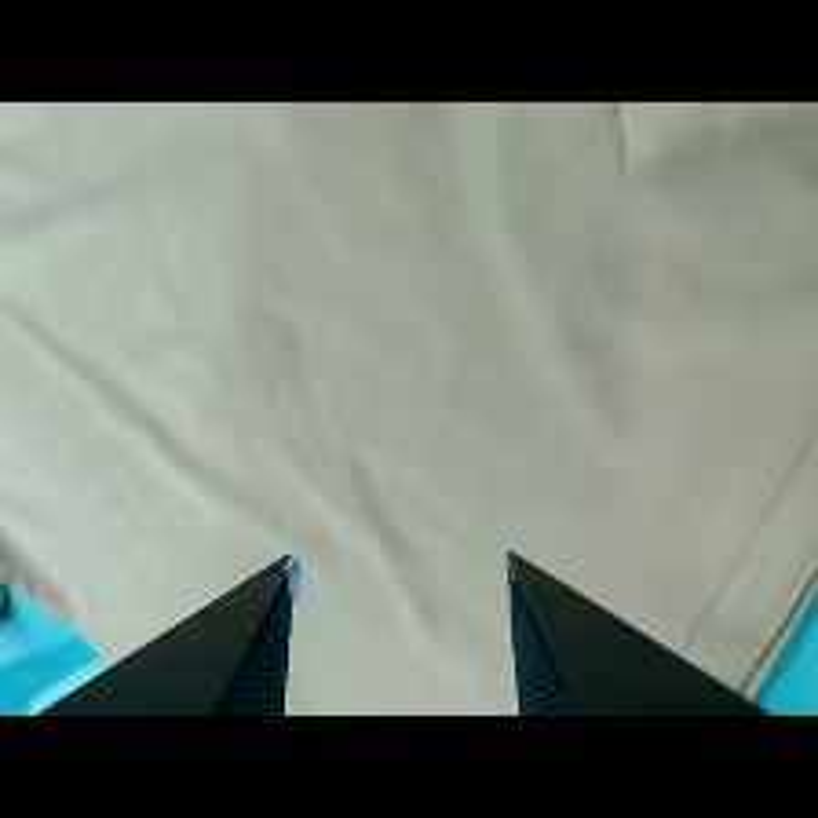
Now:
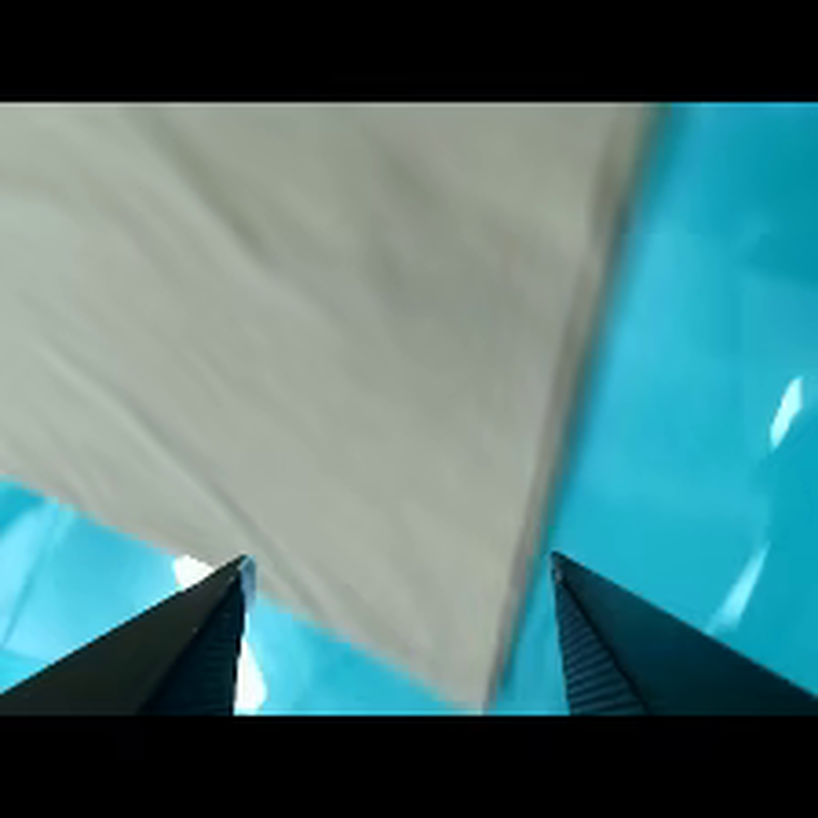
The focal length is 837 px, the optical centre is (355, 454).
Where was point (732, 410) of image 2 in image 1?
out of view
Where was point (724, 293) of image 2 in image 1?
out of view
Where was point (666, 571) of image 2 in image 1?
out of view
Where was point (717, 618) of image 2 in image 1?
out of view
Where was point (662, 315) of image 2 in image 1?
out of view
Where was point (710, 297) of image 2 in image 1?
out of view
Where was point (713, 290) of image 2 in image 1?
out of view
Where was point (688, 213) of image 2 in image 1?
out of view
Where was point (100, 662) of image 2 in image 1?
on the gripper
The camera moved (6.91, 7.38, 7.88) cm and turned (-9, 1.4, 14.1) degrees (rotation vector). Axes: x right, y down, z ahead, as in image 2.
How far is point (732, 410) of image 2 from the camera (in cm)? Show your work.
Same point in image 1: out of view, so can't triangulate
Depth by eye ≈ 24.7 cm
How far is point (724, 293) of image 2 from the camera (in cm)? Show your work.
Same point in image 1: out of view, so can't triangulate
Depth by eye ≈ 23.0 cm
